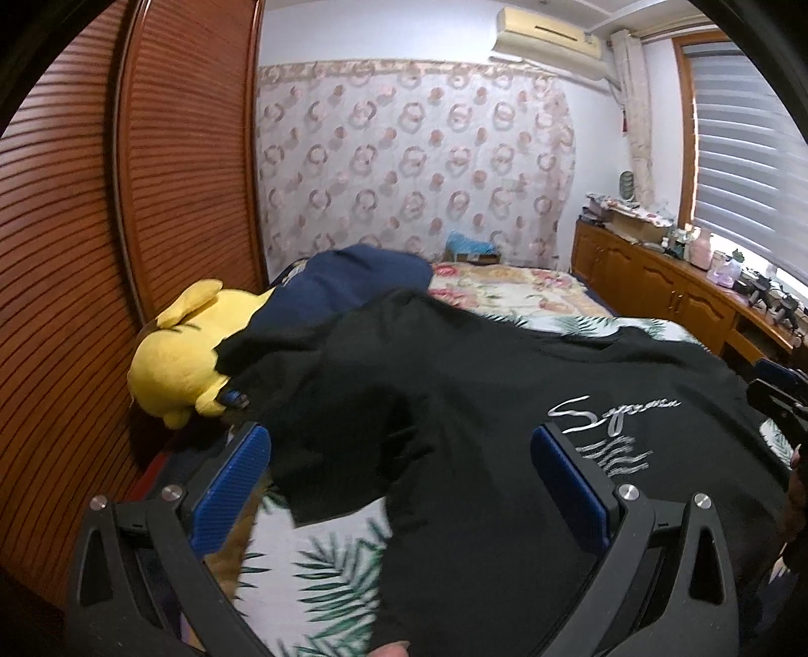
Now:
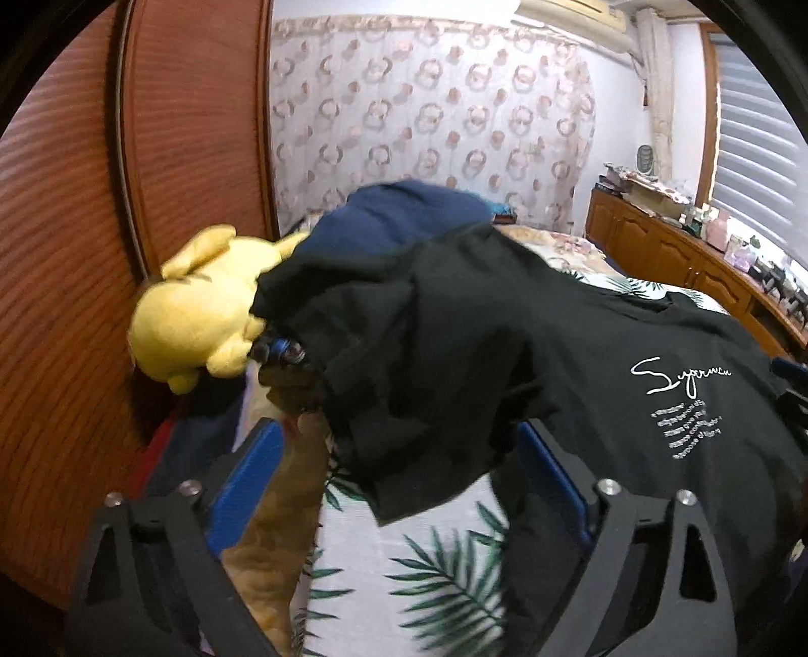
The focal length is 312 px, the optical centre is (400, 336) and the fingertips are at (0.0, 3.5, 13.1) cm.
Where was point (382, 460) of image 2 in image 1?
[296, 481]
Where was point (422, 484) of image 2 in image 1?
[324, 500]
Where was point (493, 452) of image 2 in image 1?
[384, 480]
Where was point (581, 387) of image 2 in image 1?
[477, 430]
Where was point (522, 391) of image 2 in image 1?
[401, 435]
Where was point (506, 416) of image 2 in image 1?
[390, 453]
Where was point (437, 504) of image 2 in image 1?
[338, 516]
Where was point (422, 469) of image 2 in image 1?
[324, 490]
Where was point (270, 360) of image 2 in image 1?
[227, 405]
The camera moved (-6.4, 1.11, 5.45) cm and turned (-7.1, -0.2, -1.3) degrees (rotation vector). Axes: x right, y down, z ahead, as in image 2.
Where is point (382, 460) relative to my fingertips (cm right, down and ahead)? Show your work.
Same point in image 1: (296, 481)
Lens distortion: too large to triangulate
Depth by eye ≈ 14.6 cm
Right of the camera ≈ -0.9 cm
Down from the camera ≈ 6.2 cm
From the fingertips = (right, down, depth) - fingertips = (-0.9, 6.2, 14.6) - (0.0, 3.5, 13.1) = (-0.9, 2.7, 1.5) cm
Between the fingers? no
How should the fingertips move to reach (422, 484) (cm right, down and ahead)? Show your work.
Same point in image 1: (324, 500)
Lens distortion: too large to triangulate
Depth by eye ≈ 14.9 cm
Right of the camera ≈ 1.1 cm
Down from the camera ≈ 7.7 cm
From the fingertips = (right, down, depth) - fingertips = (1.1, 7.7, 14.9) - (0.0, 3.5, 13.1) = (1.1, 4.2, 1.8) cm
Between the fingers? no
